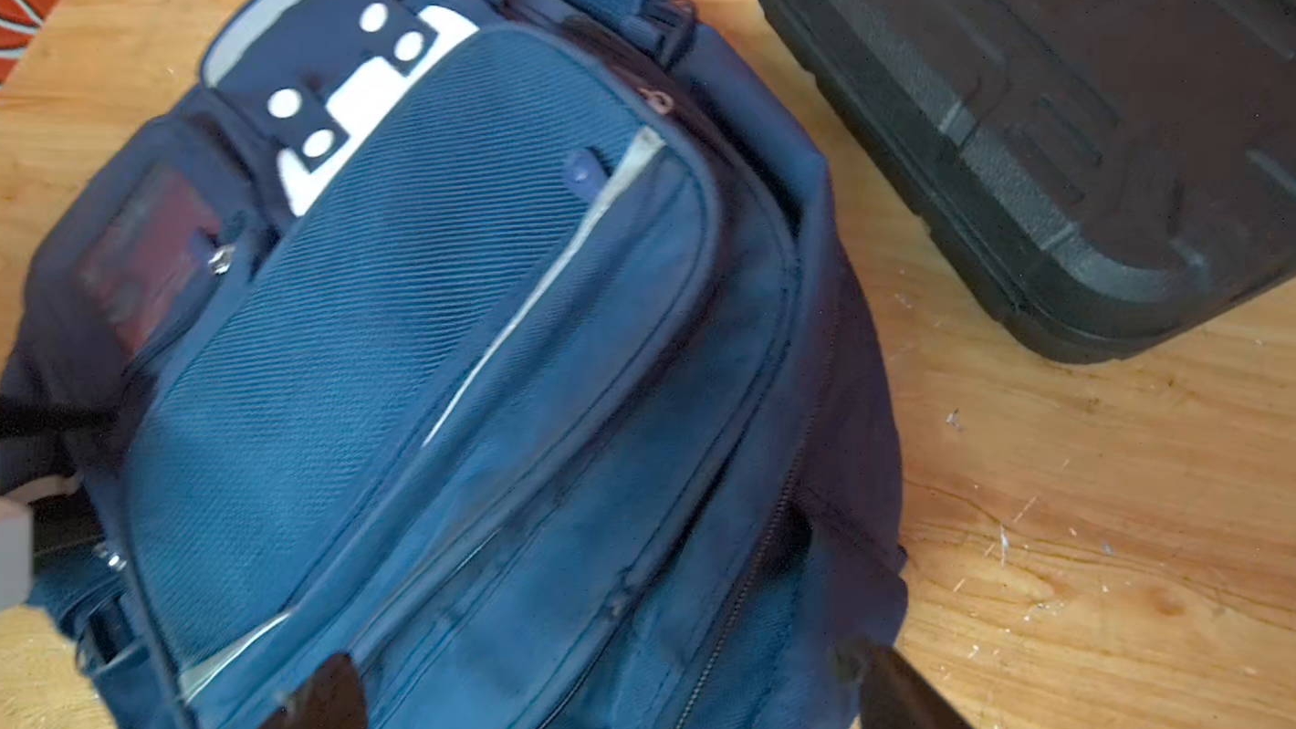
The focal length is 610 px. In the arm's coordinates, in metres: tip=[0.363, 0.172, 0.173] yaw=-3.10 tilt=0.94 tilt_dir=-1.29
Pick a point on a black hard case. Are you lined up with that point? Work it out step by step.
Black hard case: at (1102, 75)
Spot straight below the gripper: (690, 659)
Error right in the image ~ 0.142 m
Error up in the image ~ 0.158 m
Image right, in the arm's axes = (cos(yaw), sin(yaw)) = (cos(-3.10), sin(-3.10)) = (-0.999, -0.042)
Image up, in the arm's axes = (-sin(yaw), cos(yaw)) = (0.042, -0.999)
Move = error right * image right + error up * image up = 0.142 * (-0.999, -0.042) + 0.158 * (0.042, -0.999) = (-0.135, -0.164) m
New position = tip + move = (0.363, 0.172) + (-0.135, -0.164) = (0.228, 0.008) m
Length of the move = sqrt((-0.135)**2 + (-0.164)**2) = 0.212 m
Lined up (within 0.02 m)? 0.212 >= 0.02, so no
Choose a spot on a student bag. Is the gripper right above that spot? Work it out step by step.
Student bag: at (465, 369)
Spot straight below the gripper: (690, 659)
Error right in the image ~ -0.064 m
Error up in the image ~ 0.077 m
Image right, in the arm's axes = (cos(yaw), sin(yaw)) = (cos(-3.10), sin(-3.10)) = (-0.999, -0.042)
Image up, in the arm's axes = (-sin(yaw), cos(yaw)) = (0.042, -0.999)
Move = error right * image right + error up * image up = -0.064 * (-0.999, -0.042) + 0.077 * (0.042, -0.999) = (0.067, -0.074) m
New position = tip + move = (0.363, 0.172) + (0.067, -0.074) = (0.430, 0.098) m
Length of the move = sqrt(0.067**2 + (-0.074)**2) = 0.100 m
Lined up (within 0.02 m)? 0.100 >= 0.02, so no
